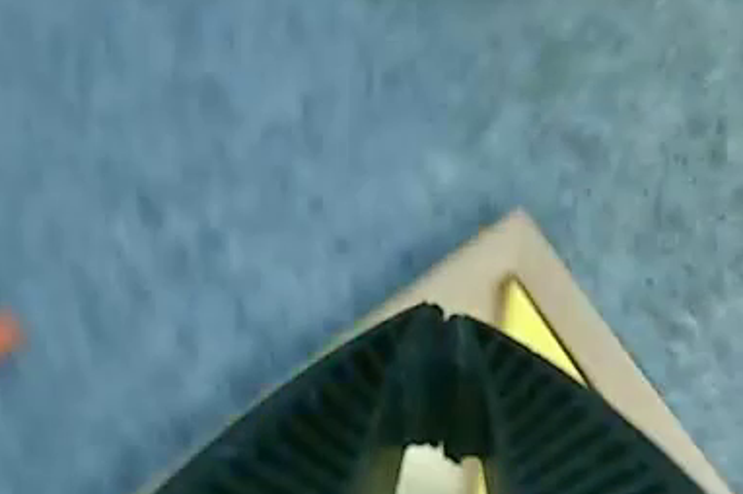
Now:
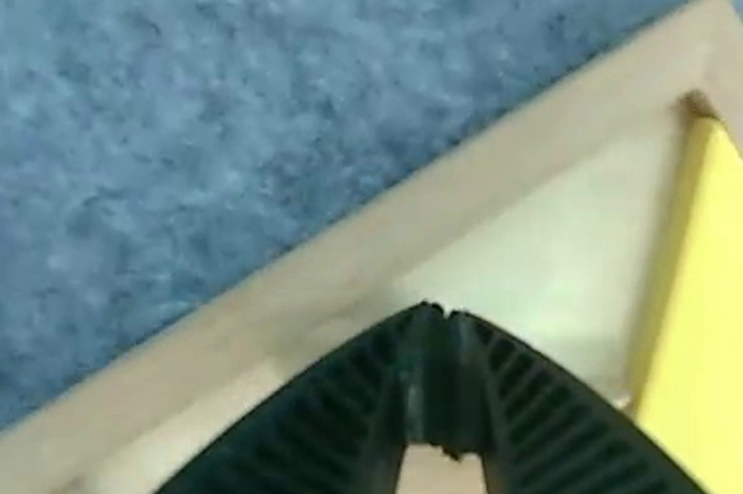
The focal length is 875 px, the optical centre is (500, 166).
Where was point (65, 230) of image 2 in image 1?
[88, 434]
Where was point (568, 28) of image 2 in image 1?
[416, 256]
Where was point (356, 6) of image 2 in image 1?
[275, 260]
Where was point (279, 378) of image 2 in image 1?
out of view
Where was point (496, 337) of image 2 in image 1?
on the gripper
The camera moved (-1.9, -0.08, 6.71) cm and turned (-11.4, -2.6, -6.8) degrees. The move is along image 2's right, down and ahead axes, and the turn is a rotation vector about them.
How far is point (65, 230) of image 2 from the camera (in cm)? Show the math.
Same point in image 1: (88, 434)
Lens distortion: small
With the camera's turn undone = (88, 434) rotated by (11.4, 2.6, 6.8) degrees = (131, 204)
Parallax in x = 131 - 65 = 66 px
Pixels from centre = 131 - 500 = -369 px
Depth = (focal length * move right - pixels from centre * move ahead) / parallax = (875 * (-1.9) - (-369) * 6.71) / 66 = (-1662.5 - (-2475.99)) / 66 = 813.49 / 66 = 12.3 cm
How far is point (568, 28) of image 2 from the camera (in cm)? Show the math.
Same point in image 1: (416, 256)
Lens distortion: small
With the camera's turn undone = (416, 256) rotated by (11.4, 2.6, 6.8) degrees = (456, 73)
Parallax in x = 456 - 568 = -112 px
Pixels from centre = 456 - 500 = -44 px
Depth = (focal length * move right - pixels from centre * move ahead) / parallax = (875 * (-1.9) - (-44) * 6.71) / (-112) = (-1662.5 - (-295.24)) / (-112) = -1367.26 / (-112) = 12.2 cm
